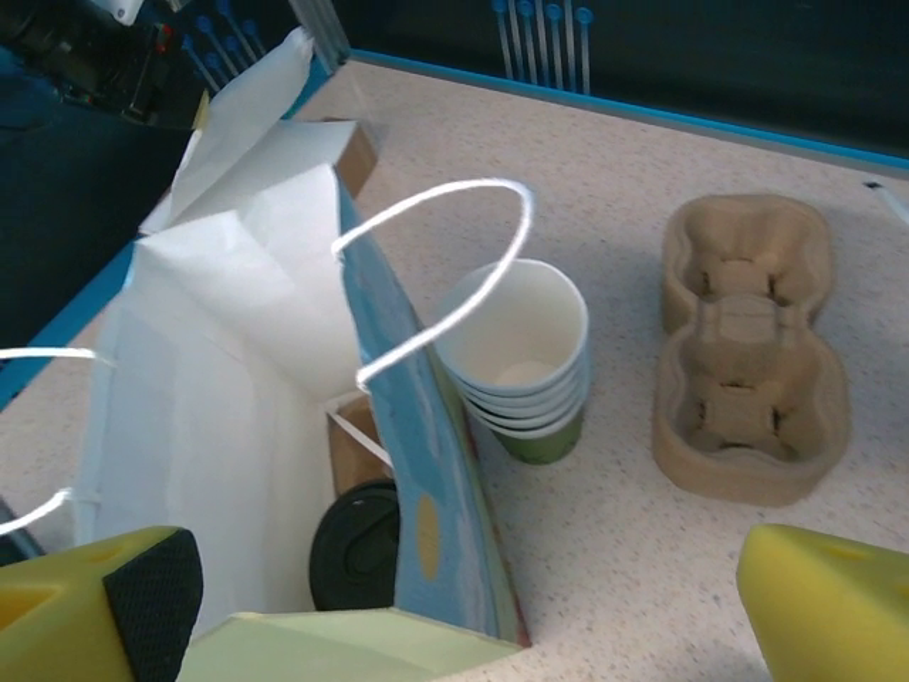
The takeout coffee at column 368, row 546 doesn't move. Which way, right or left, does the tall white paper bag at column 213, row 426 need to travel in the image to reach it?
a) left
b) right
b
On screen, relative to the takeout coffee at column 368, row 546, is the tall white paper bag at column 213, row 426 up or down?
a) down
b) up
b
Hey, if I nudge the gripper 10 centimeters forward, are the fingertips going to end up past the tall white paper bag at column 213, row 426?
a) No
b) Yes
a
